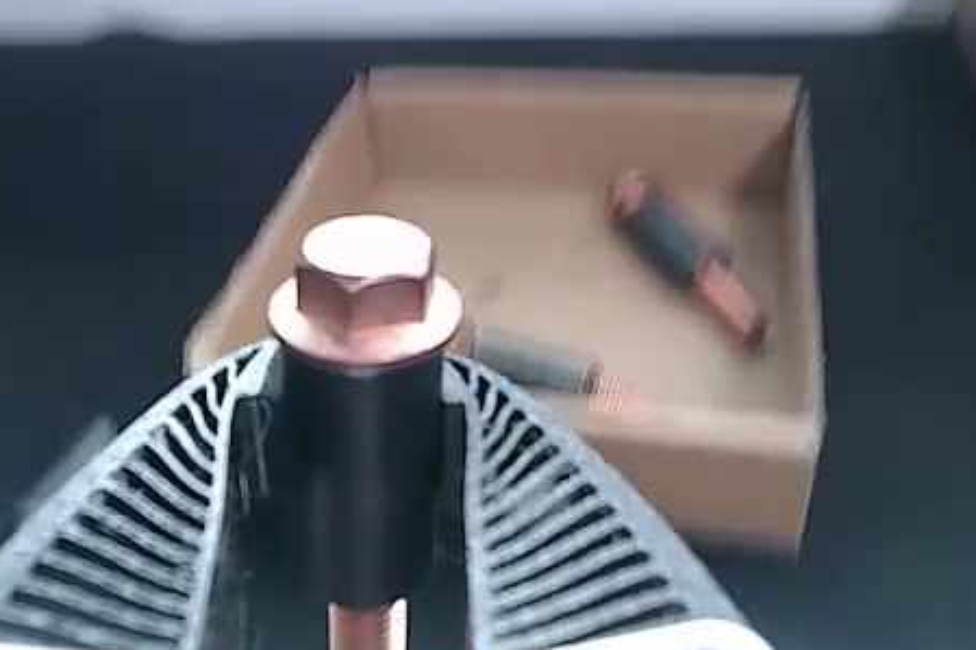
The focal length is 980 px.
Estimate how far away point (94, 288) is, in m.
0.40
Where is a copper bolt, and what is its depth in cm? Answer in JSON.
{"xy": [364, 292], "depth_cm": 10.8}
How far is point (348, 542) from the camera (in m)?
0.12
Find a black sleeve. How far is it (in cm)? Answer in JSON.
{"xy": [357, 448], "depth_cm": 11.4}
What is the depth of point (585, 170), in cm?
38.4
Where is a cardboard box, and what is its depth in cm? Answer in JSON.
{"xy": [722, 448], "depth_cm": 23.3}
